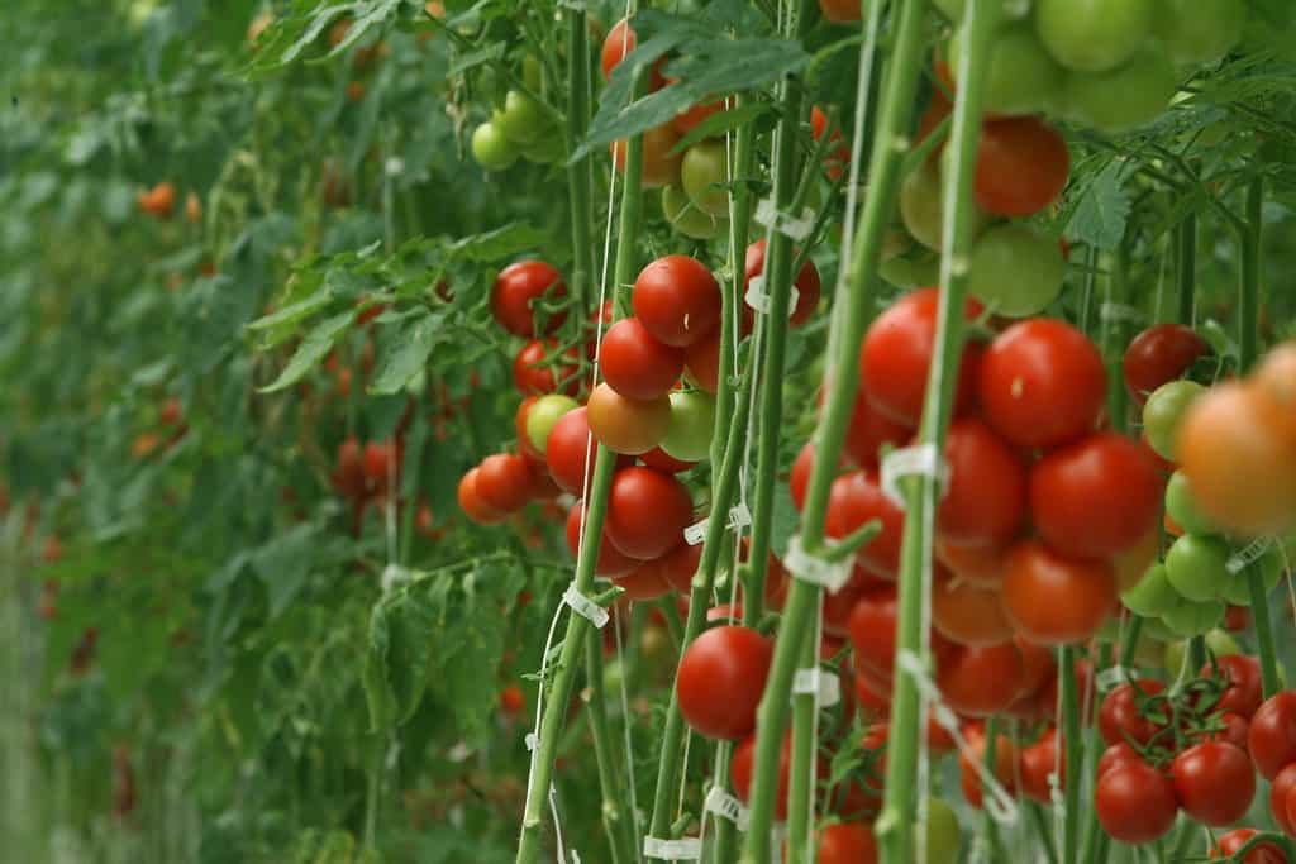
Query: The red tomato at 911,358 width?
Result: 2.4in
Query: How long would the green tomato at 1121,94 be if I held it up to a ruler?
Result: 2.1in
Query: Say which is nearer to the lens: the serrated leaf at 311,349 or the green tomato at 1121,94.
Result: the green tomato
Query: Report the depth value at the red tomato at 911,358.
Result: 37.4in
